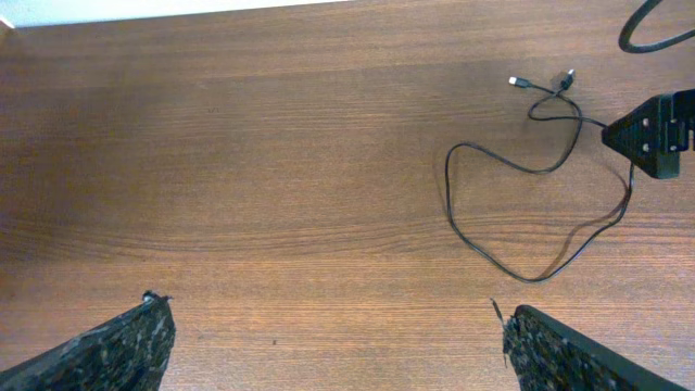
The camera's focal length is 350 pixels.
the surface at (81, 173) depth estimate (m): 0.481
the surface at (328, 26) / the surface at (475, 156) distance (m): 0.310
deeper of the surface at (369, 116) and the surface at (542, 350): surface at (369, 116)
